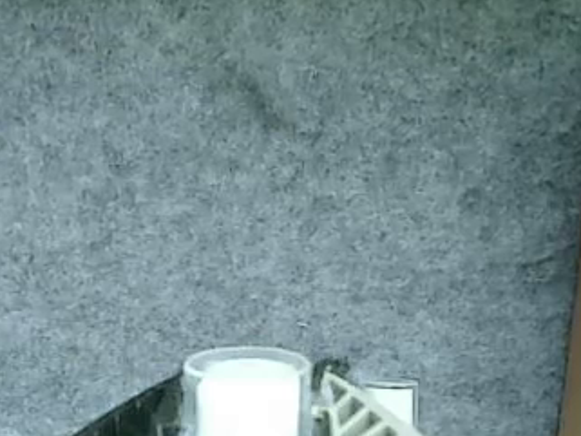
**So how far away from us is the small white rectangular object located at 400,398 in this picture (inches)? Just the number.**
9.3

